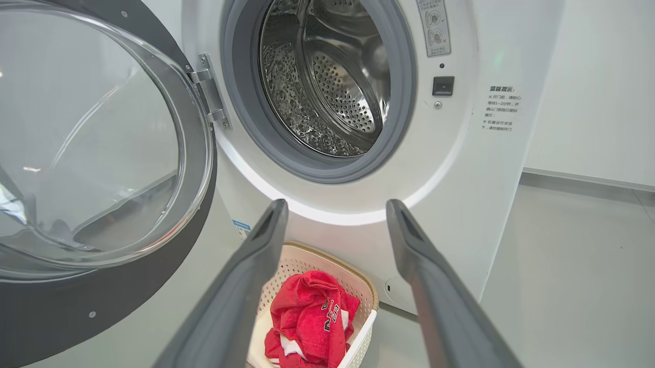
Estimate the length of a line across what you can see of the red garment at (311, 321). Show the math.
Real size ≈ 16.1 cm
Endpoints: (270, 313), (353, 330)
Apparent size = √((353 − 270)² + (330 − 313)²) = 85 px
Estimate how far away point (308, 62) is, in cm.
64.0
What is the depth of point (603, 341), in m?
0.42
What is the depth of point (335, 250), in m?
0.48
